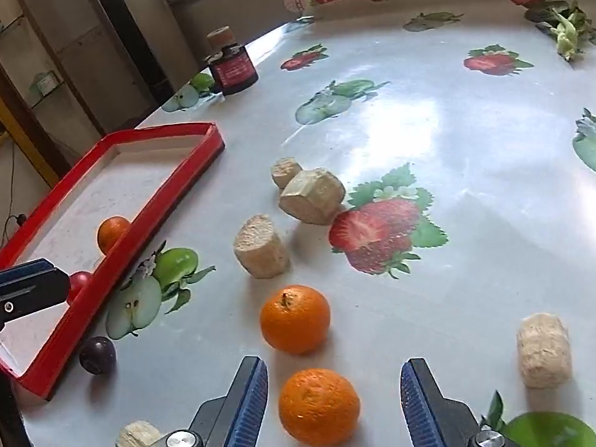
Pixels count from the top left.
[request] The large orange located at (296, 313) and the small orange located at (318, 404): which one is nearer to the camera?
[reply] That would be the small orange.
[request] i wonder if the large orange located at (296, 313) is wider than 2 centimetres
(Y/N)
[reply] Y
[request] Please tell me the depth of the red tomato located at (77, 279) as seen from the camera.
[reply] 25.6 centimetres.
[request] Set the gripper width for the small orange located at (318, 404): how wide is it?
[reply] Around 3.4 centimetres, I'd say.
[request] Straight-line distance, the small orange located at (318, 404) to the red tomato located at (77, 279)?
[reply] Straight line: 22.5 centimetres.
